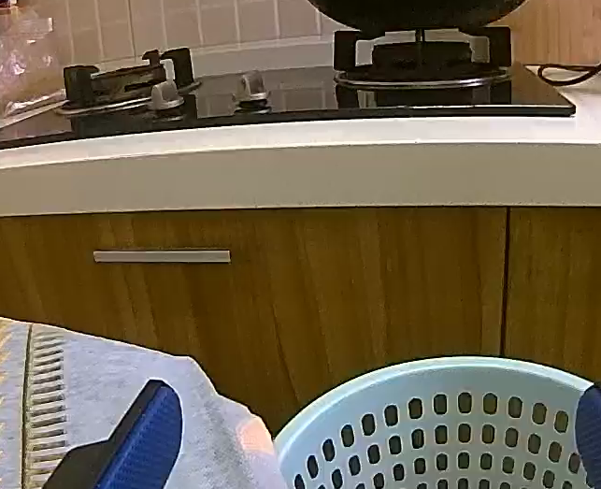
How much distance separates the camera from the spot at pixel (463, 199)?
414 mm
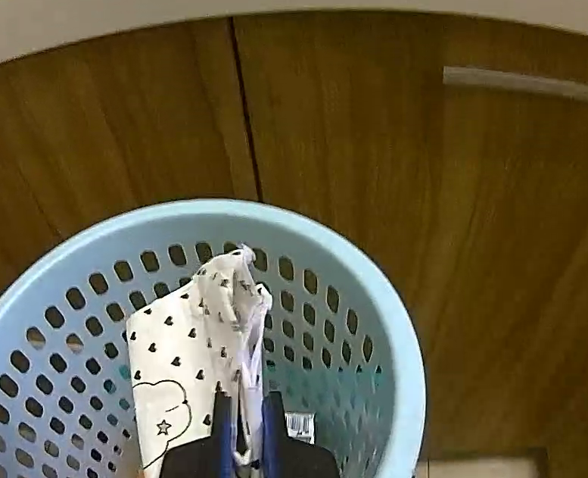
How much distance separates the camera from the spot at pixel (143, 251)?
324 mm
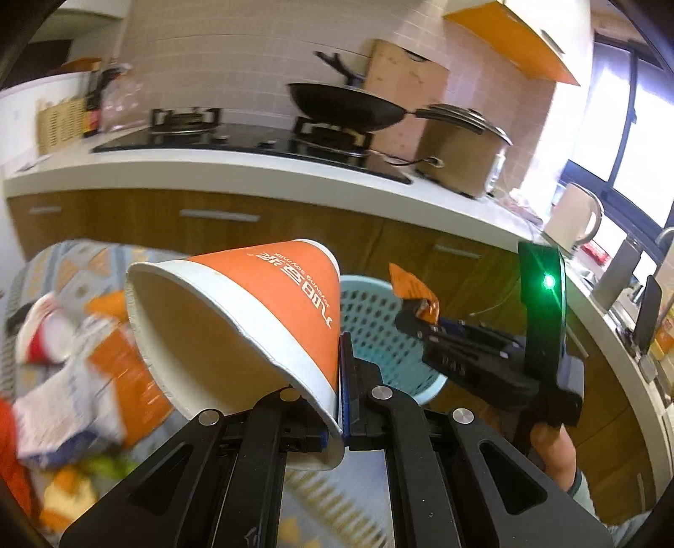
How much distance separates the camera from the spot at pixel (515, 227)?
582 mm
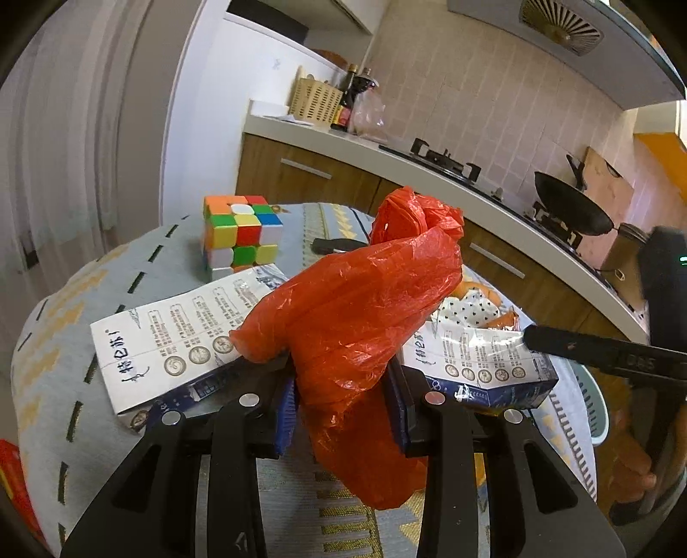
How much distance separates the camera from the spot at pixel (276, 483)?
103 mm
